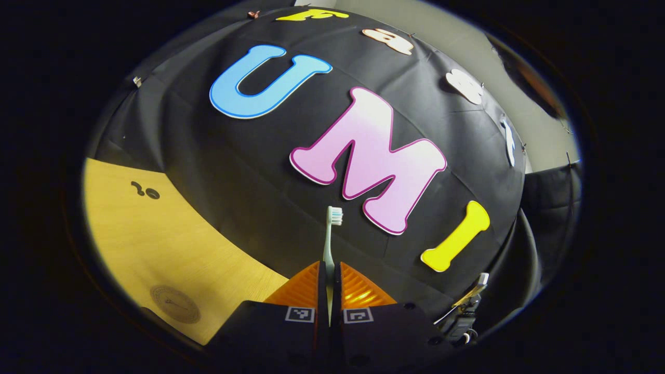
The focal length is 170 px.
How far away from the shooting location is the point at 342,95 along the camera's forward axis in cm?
36.2

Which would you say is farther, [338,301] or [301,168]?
[301,168]

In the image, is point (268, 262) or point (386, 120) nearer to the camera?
point (386, 120)

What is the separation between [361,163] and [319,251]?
28.2 centimetres

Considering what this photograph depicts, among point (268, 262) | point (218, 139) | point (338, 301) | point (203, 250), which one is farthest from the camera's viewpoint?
point (268, 262)

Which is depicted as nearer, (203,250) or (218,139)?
(203,250)

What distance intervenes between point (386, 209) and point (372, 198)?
0.052m

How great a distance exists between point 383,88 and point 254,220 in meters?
0.554

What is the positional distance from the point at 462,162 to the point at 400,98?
0.986 ft

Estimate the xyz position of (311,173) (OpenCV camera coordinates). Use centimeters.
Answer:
(-4.7, -4.3, 38.1)

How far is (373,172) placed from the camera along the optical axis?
390mm

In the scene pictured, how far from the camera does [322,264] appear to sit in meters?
0.125

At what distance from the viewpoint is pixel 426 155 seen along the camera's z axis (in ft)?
1.304

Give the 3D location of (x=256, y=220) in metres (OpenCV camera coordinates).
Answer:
(-0.204, 0.092, 0.409)

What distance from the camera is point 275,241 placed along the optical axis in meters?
0.419

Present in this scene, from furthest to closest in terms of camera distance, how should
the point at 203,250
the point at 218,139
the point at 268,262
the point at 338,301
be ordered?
the point at 268,262
the point at 218,139
the point at 203,250
the point at 338,301

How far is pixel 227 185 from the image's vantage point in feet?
1.284

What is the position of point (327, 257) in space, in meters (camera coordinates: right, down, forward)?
(-0.005, 0.068, 0.137)

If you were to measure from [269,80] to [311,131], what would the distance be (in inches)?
8.76

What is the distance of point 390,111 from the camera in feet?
1.239

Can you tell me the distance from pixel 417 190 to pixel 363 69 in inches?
16.90

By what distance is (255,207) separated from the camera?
401 millimetres

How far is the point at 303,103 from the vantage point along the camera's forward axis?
356 millimetres
